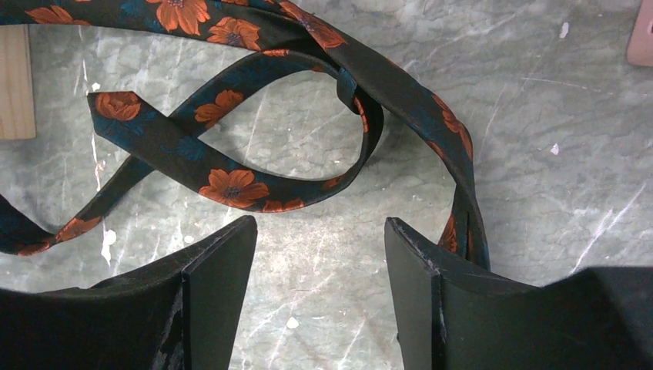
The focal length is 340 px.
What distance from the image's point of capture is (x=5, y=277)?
32.6 centimetres

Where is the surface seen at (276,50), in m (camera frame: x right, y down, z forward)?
(-0.034, -0.080, 0.201)

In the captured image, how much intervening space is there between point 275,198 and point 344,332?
0.115 metres

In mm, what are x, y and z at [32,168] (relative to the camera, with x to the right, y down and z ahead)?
(-267, -13, 294)

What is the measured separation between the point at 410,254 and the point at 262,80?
0.553 feet

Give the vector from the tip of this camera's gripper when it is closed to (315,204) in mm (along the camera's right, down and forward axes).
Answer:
(-7, -4, 89)

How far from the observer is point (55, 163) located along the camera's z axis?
287 mm

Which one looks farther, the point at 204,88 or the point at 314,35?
the point at 204,88

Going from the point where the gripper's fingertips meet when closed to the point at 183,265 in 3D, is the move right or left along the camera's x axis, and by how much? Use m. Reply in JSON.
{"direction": "left", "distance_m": 0.034}

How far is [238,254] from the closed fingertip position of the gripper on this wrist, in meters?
0.039

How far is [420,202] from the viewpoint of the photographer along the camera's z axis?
8.69 inches

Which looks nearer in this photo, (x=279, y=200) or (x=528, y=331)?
(x=528, y=331)

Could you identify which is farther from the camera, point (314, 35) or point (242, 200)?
point (242, 200)

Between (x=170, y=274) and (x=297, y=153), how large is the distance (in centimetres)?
16.0

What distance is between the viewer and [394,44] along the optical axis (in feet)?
0.681

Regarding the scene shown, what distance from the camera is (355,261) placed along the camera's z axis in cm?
23.9

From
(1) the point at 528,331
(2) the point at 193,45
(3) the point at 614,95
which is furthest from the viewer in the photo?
(2) the point at 193,45

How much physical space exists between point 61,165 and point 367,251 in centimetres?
27.2

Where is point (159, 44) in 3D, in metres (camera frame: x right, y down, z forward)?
(-0.128, -0.103, 0.245)

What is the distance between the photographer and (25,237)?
0.284 metres

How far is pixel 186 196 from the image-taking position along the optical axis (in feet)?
0.858

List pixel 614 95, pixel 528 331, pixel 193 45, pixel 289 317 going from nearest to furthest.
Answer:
pixel 528 331, pixel 614 95, pixel 193 45, pixel 289 317

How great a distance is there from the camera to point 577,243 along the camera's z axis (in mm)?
203

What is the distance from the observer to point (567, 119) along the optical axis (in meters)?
0.193

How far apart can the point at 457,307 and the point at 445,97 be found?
0.168m

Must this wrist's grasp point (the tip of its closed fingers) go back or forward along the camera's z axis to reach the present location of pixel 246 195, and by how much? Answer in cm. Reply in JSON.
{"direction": "forward", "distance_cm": 7.4}

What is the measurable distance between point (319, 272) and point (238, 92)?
0.140 m
